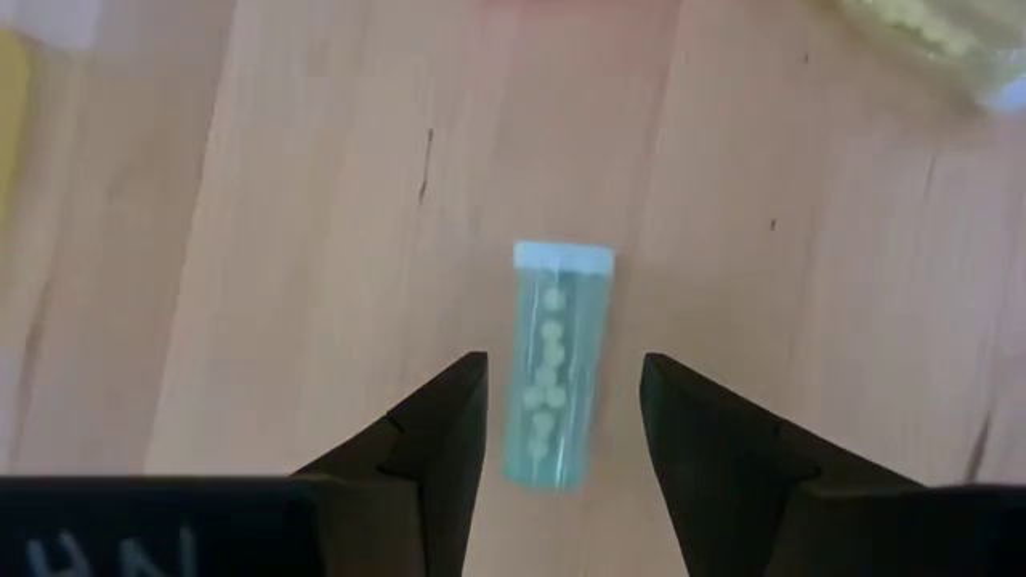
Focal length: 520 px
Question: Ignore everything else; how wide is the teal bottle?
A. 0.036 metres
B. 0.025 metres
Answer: B

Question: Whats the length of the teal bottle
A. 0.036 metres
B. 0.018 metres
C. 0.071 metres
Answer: C

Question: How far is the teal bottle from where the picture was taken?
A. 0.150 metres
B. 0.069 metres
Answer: A

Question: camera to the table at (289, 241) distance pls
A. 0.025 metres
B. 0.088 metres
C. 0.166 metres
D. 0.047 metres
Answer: C

